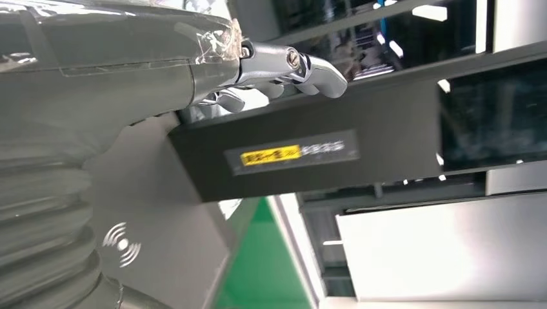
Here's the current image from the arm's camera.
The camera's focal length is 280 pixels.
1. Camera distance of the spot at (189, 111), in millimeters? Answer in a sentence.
From where the picture was taken, the spot at (189, 111) is about 521 mm away.
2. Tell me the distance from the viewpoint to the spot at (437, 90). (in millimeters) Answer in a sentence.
The spot at (437, 90) is at a depth of 339 mm.
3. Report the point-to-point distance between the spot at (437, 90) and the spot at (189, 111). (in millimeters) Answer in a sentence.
The vector from the spot at (437, 90) to the spot at (189, 111) has a length of 402 mm.
